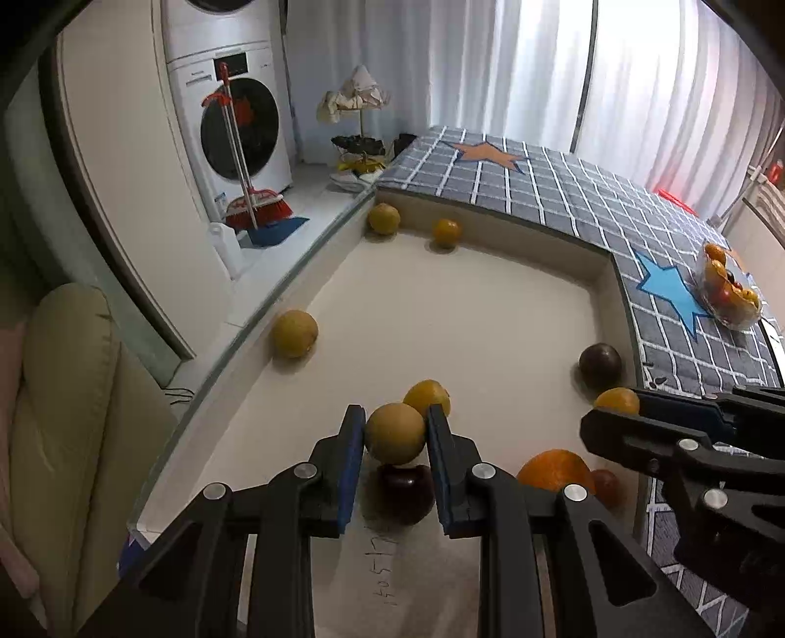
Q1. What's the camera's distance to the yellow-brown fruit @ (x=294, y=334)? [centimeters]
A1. 15.4

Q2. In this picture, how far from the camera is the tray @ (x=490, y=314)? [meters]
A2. 0.191

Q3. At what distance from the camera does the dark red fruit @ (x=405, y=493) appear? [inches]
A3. 4.1

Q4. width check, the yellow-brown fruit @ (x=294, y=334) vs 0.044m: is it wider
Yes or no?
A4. No.

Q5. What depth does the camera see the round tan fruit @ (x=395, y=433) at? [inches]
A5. 4.0

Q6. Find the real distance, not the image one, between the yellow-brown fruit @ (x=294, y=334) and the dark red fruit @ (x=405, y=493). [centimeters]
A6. 9.7

